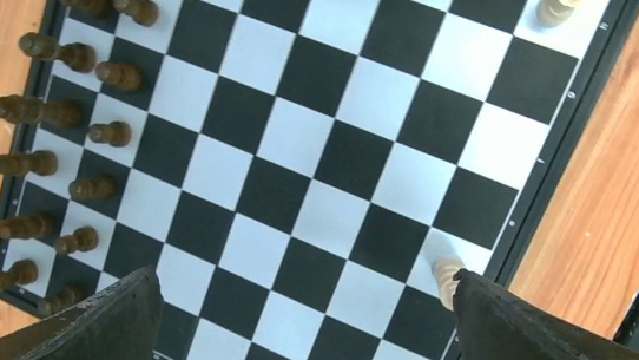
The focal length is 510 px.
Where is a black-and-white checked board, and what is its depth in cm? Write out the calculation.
Pixel: (353, 111)
Endpoints: (50, 7), (530, 233)
Span in pixels = sqrt((530 - 50)^2 + (233 - 7)^2) = 531 px
Actual span ≈ 31.1 cm
Depth = focal length * actual span / span in pixels = 510 * 31.1 / 531 = 29.9 cm
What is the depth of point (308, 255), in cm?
29.7
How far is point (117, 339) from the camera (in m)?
0.11
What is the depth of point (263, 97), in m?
0.29
